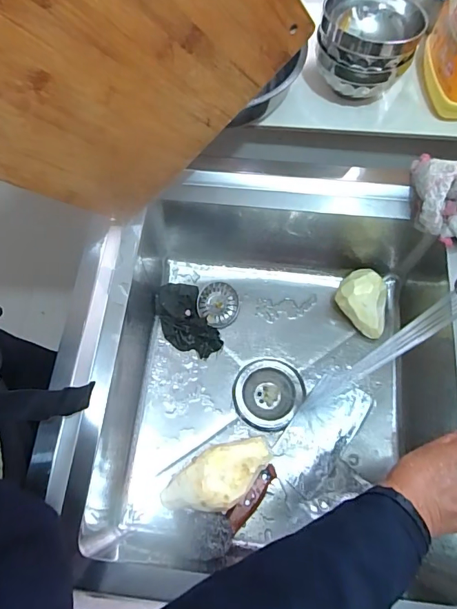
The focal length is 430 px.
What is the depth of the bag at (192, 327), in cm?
71.0
